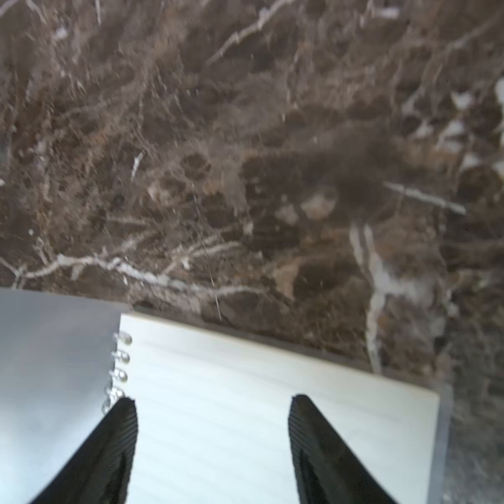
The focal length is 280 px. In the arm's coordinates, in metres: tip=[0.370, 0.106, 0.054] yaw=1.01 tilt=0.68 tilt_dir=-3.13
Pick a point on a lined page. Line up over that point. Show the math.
Lined page: at (212, 385)
Going straight down, the gripper lands at: (250, 372)
Error right in the picture: about -0.020 m
Error up in the picture: about -0.008 m
Picture right, in the arm's axes = (cos(yaw), sin(yaw)) = (cos(1.01), sin(1.01)) = (0.532, 0.847)
Picture up, in the arm's axes = (-sin(yaw), cos(yaw)) = (-0.847, 0.532)
Move = error right * picture right + error up * picture up = -0.020 * (0.532, 0.847) + (-0.008) * (-0.847, 0.532) = (-0.004, -0.021) m
New position = tip + move = (0.370, 0.106) + (-0.004, -0.021) = (0.366, 0.085) m
Distance to move = sqrt((-0.004)^2 + (-0.021)^2) = 0.021 m
Already lined up (within 0.02 m)? 0.021 >= 0.02, so no
